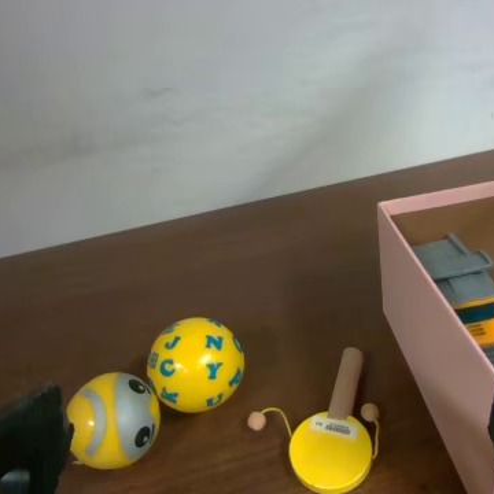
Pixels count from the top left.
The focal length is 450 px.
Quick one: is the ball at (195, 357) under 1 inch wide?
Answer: No.
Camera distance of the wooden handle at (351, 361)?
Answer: 31.4 centimeters.
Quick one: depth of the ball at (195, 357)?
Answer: 28.1 centimeters.
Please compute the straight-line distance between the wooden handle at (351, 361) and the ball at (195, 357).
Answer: 10.9 centimeters.
